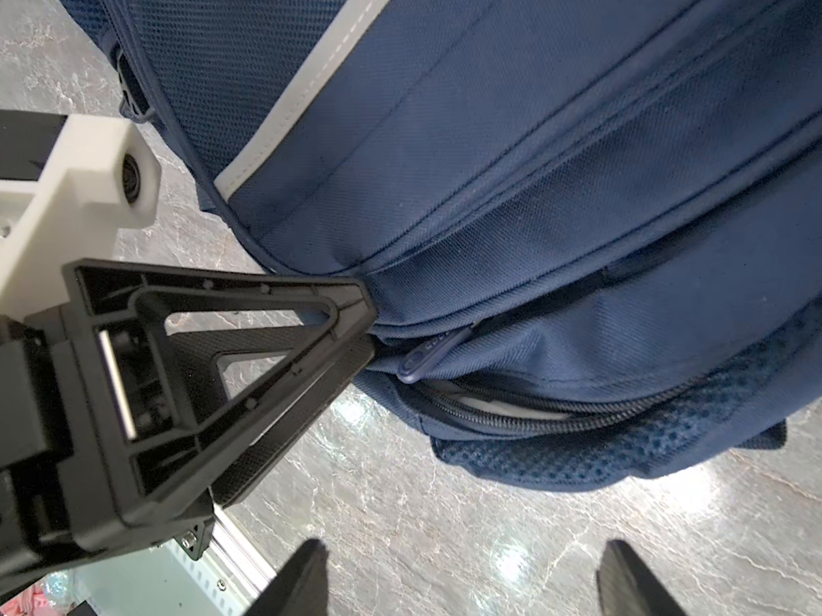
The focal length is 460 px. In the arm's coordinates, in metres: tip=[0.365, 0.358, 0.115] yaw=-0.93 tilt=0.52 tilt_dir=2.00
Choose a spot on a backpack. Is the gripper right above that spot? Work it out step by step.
Backpack: at (637, 140)
Where the gripper would land: (556, 405)
Offset right in the image: about 0.016 m
Offset up in the image: about 0.078 m
Image right, in the arm's axes = (cos(yaw), sin(yaw)) = (cos(-0.93), sin(-0.93)) = (0.598, -0.802)
Image up, in the arm's axes = (-sin(yaw), cos(yaw)) = (0.802, 0.598)
Move = offset right * image right + offset up * image up = 0.016 * (0.598, -0.802) + 0.078 * (0.802, 0.598) = (0.072, 0.034) m
Target = tip + move = (0.365, 0.358) + (0.072, 0.034) = (0.437, 0.392) m
Distance to move = sqrt(0.072^2 + 0.034^2) = 0.080 m
Lined up (within 0.02 m)? 0.080 >= 0.02, so no
